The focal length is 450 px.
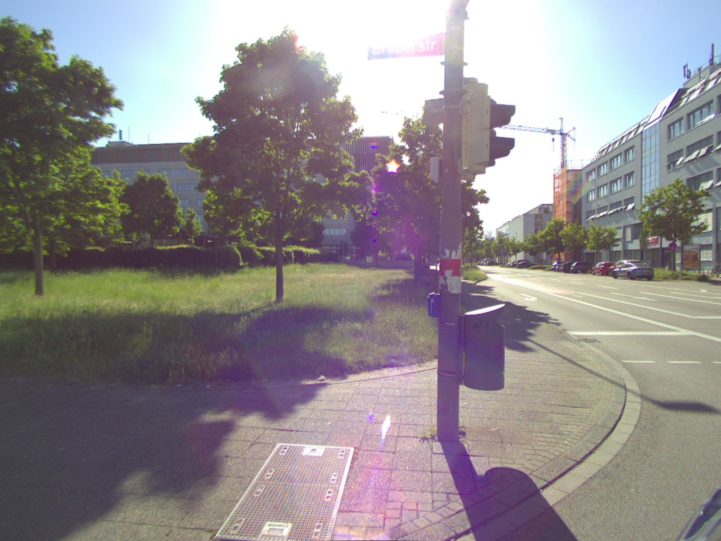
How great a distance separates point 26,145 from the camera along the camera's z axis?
15.3 m

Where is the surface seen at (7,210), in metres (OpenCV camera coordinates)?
(-13.20, -2.16, 17.08)

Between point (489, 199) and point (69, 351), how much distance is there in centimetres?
1908

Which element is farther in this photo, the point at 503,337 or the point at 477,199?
the point at 477,199

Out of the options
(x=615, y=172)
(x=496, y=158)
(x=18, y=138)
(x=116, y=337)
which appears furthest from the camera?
(x=615, y=172)

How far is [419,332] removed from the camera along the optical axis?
853 centimetres

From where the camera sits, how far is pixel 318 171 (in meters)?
15.4

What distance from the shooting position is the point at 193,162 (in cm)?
1554

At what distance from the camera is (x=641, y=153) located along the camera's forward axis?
60089 mm

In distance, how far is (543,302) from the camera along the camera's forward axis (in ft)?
57.0

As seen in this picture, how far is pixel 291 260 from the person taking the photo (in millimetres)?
50019

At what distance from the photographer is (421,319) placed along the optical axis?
9.80 metres

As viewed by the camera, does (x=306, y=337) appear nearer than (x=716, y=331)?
Yes

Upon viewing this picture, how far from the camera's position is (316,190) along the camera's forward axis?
15079 millimetres

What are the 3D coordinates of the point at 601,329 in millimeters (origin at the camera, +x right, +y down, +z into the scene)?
(5822, 1366, 10670)

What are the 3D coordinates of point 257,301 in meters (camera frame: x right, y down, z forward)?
(-3.86, 1.11, 17.00)

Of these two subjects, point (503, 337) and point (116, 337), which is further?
point (503, 337)

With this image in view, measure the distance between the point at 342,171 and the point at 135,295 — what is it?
8780 mm

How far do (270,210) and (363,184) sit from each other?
3.62 metres

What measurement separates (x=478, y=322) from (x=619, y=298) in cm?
1093

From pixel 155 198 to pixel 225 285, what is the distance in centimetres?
2362

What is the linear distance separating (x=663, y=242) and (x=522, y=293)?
4455 centimetres

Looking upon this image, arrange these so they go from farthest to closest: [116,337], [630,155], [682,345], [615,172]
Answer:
[615,172] > [630,155] > [682,345] > [116,337]
